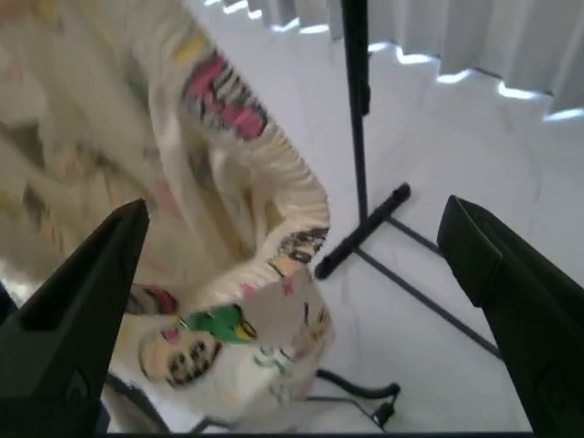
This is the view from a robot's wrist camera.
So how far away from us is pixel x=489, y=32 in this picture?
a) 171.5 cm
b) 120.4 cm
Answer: b) 120.4 cm
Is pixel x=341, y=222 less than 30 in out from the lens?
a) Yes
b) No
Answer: b) No
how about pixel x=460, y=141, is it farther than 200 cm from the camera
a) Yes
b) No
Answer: b) No
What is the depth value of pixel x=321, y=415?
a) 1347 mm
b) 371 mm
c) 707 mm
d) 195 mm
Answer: c) 707 mm
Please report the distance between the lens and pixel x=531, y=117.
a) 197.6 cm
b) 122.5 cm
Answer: b) 122.5 cm
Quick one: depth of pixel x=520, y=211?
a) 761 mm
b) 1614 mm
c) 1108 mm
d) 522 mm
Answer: c) 1108 mm
